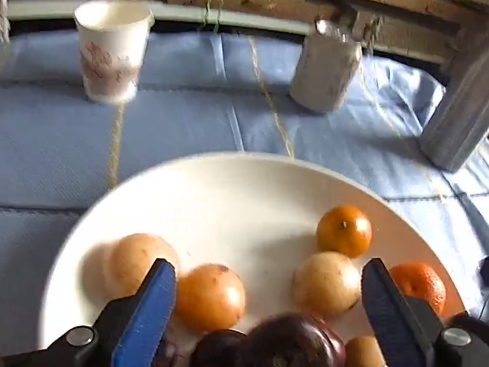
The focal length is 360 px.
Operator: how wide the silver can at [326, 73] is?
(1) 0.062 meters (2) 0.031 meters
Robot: (1)
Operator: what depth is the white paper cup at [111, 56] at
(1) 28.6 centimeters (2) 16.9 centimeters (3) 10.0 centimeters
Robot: (1)
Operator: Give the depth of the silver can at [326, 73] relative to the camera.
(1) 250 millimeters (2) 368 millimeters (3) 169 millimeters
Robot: (2)
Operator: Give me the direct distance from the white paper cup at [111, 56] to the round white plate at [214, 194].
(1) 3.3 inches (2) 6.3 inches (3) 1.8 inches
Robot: (2)
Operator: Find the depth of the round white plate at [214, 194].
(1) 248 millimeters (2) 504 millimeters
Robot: (1)
